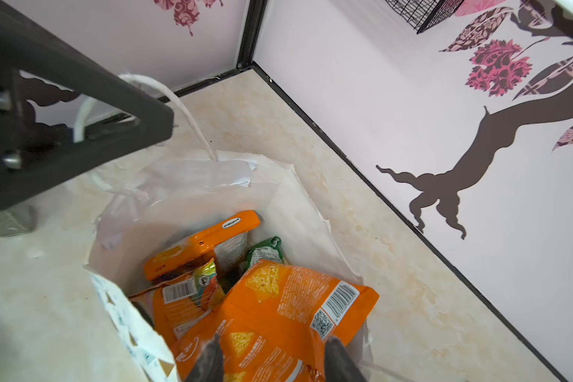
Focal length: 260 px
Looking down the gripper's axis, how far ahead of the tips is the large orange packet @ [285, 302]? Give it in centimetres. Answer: about 10.0 centimetres
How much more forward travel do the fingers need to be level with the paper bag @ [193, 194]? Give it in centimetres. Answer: about 18.4 centimetres
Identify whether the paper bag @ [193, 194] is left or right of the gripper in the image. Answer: left
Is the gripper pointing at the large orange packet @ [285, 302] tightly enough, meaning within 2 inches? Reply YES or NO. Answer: NO
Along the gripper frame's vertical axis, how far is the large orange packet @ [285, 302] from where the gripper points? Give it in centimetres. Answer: down by 8.0 centimetres
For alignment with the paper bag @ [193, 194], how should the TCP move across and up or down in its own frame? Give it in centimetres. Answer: left by 7.8 centimetres, down by 2.4 centimetres
